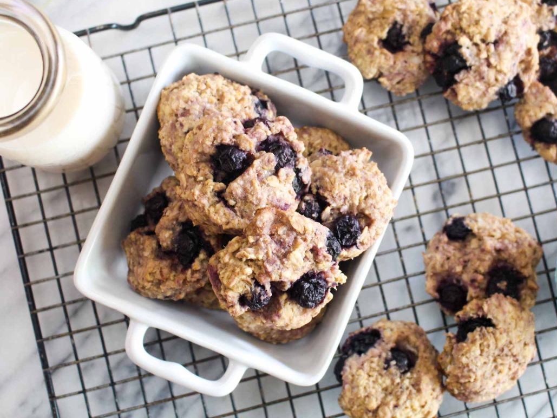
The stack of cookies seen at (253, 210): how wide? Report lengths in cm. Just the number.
10.3

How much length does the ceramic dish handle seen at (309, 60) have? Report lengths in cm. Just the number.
5.2

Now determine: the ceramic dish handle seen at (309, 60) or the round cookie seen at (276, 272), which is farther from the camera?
ceramic dish handle

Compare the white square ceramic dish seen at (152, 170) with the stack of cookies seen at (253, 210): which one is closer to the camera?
stack of cookies

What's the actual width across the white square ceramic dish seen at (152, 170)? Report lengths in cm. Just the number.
12.0

